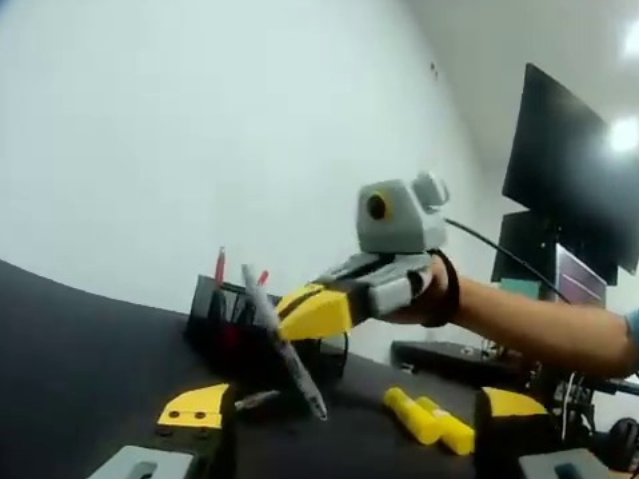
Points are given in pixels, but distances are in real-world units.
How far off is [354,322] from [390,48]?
4.193ft

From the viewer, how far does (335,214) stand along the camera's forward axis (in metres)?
0.871

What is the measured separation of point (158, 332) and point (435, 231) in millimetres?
386

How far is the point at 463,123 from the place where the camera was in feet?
5.681

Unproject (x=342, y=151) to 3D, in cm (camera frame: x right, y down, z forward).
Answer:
(6.7, -28.1, 86.9)

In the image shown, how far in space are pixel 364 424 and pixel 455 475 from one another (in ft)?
0.382

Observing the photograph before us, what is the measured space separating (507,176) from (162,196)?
691mm

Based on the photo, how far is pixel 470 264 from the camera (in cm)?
195.4

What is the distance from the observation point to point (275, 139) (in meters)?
0.686

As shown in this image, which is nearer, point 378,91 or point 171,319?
point 171,319

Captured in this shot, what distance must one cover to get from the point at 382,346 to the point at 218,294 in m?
1.020

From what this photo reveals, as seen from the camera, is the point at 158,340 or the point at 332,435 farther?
the point at 158,340

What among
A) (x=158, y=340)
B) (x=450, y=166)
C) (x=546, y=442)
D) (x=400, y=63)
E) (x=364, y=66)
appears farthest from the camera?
(x=450, y=166)

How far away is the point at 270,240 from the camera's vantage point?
70.5cm

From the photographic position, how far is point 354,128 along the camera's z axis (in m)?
0.899

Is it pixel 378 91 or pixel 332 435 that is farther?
pixel 378 91

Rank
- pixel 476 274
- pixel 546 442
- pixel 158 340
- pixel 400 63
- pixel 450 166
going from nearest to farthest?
pixel 546 442 < pixel 158 340 < pixel 400 63 < pixel 450 166 < pixel 476 274

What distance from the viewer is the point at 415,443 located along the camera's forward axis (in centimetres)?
21.4

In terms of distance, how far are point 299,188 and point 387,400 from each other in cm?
58.2

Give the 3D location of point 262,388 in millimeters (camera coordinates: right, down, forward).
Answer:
(-70, 167, 285)

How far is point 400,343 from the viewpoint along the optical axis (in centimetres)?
126.3

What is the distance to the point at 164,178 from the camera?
49.0cm

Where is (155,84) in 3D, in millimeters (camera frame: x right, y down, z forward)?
(-337, -311, 431)
